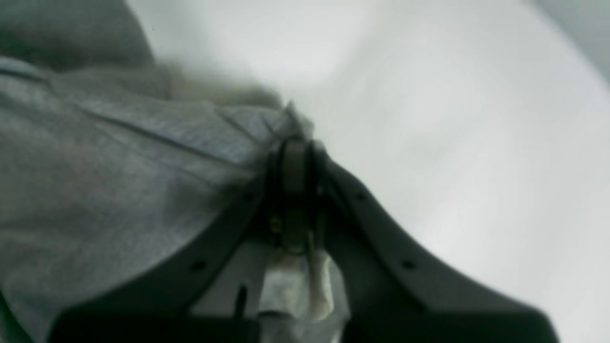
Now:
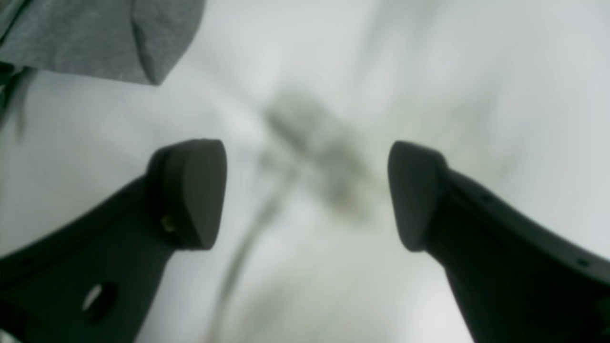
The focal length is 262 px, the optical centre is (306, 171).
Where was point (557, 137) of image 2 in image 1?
[472, 254]
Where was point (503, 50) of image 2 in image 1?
[452, 182]
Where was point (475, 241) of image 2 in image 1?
on the gripper
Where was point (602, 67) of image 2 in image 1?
[507, 213]
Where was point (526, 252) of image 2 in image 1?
on the gripper
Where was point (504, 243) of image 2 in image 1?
on the gripper
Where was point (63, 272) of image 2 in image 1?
on the gripper
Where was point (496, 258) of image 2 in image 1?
on the gripper
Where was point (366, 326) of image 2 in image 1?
out of view
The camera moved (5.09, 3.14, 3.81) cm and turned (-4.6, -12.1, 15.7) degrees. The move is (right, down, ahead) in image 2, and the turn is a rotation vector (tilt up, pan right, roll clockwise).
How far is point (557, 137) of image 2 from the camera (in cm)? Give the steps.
Same point in image 1: (472, 254)
Lens distortion: small
With the camera's turn undone = (472, 254) rotated by (4.6, 12.1, -15.7) degrees = (576, 181)
Disparity in y = 181 - 137 = 44 px
Pixels from centre = 181 - 171 = 10 px
Depth = (focal length * move down - pixels from centre * move ahead) / disparity = (262 * 3.14 - 10 * 3.81) / 44 = (822.68 - 38.1) / 44 = 784.58 / 44 = 17.8 cm
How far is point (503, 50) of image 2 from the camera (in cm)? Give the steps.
Same point in image 1: (452, 182)
Lens distortion: small
With the camera's turn undone = (452, 182) rotated by (4.6, 12.1, -15.7) degrees = (530, 106)
Disparity in y = 106 - 50 = 56 px
Pixels from centre = 106 - 171 = -65 px
Depth = (focal length * move down - pixels from centre * move ahead) / disparity = (262 * 3.14 - (-65) * 3.81) / 56 = (822.68 - (-247.65)) / 56 = 1070.33 / 56 = 19.1 cm
